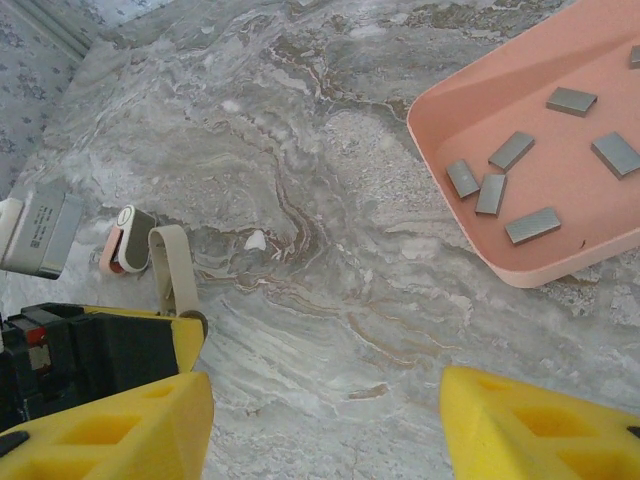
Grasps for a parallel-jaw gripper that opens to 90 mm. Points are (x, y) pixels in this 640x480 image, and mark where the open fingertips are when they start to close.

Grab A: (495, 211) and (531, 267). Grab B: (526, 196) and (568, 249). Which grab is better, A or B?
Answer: B

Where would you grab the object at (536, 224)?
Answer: [[526, 203], [546, 254]]

